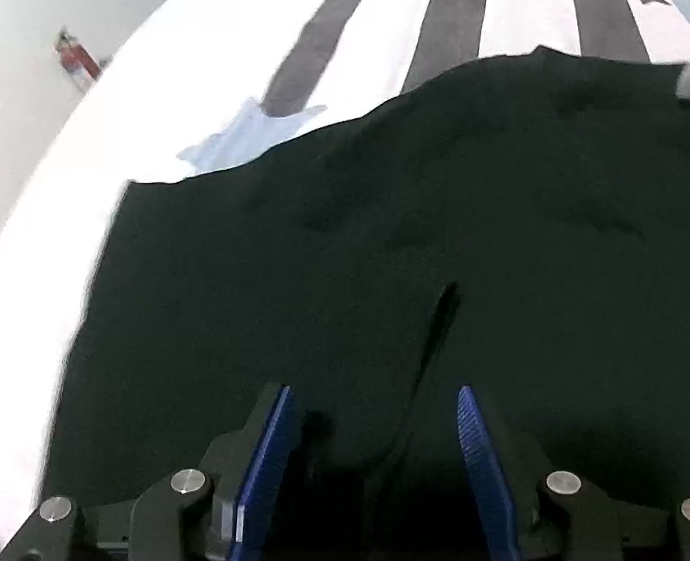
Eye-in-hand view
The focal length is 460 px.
Depth to pixel (650, 23), please.
1: 4.5 in
2: 8.1 in
2
Could you estimate how far pixel (617, 182) is from the camera?
1: 6.1 in
2: 10.1 in
1
Which has the larger distance to the camera, pixel (7, 237) or pixel (308, 236)?
1: pixel (7, 237)
2: pixel (308, 236)
1
In this picture, how far from the camera is pixel (56, 292)?
1: 9.9 in
2: 19.1 in
1
